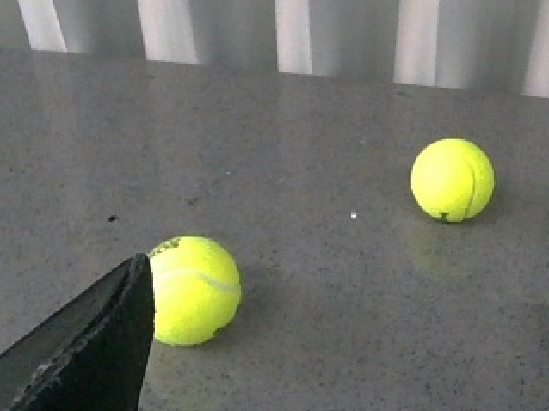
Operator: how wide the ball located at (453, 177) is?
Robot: 6.5 cm
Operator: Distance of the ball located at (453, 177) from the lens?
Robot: 53.0 cm
